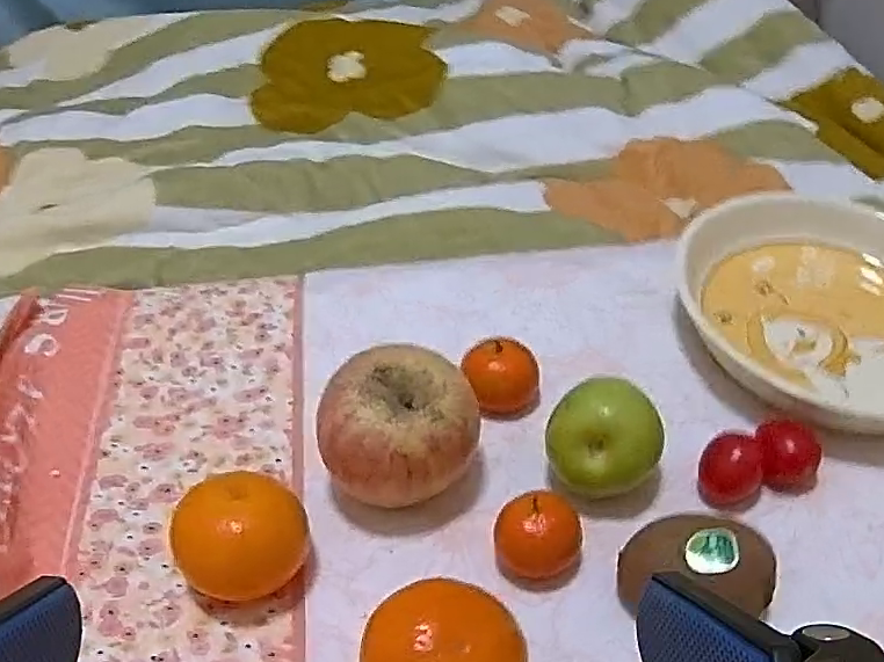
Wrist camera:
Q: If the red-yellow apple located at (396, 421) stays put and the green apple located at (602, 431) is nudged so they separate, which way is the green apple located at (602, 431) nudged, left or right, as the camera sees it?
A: Right.
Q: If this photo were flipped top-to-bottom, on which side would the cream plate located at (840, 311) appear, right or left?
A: Right.
